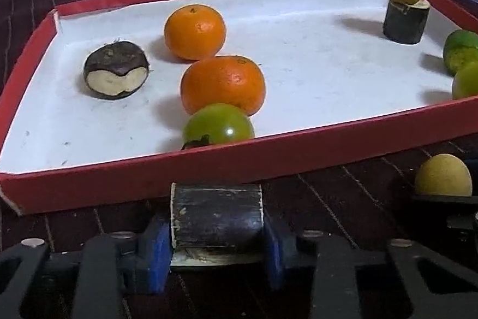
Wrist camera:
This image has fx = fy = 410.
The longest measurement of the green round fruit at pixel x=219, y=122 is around 29 mm.
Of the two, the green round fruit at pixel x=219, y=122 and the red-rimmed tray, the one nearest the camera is the green round fruit.
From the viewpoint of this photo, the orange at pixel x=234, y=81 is 198 mm away.
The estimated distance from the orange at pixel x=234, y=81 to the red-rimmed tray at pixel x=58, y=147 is 104 mm.
